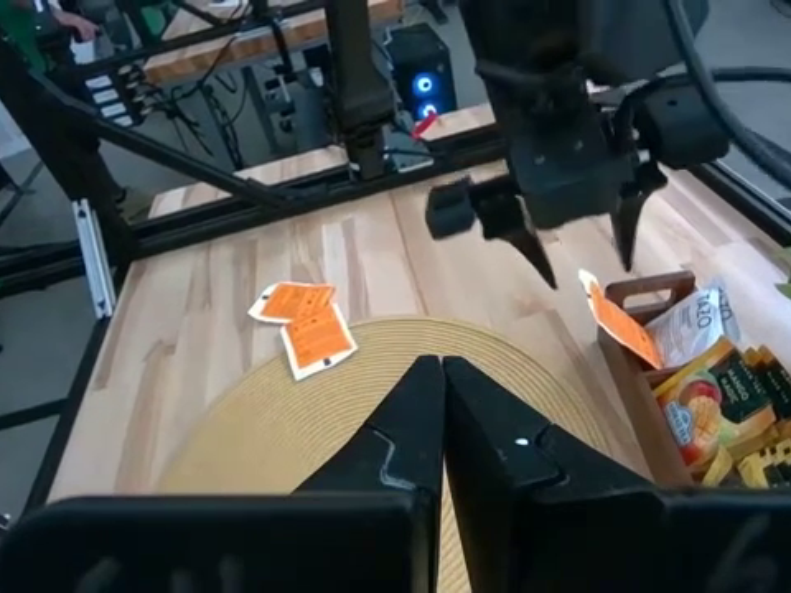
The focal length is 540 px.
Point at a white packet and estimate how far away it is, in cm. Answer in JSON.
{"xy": [686, 330], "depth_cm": 40.1}
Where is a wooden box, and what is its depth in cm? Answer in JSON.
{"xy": [638, 378], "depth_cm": 38.7}
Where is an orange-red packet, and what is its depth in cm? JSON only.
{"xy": [290, 298], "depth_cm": 60.9}
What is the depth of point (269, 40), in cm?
153.6
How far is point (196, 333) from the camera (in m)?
0.605
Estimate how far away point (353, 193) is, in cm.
74.4
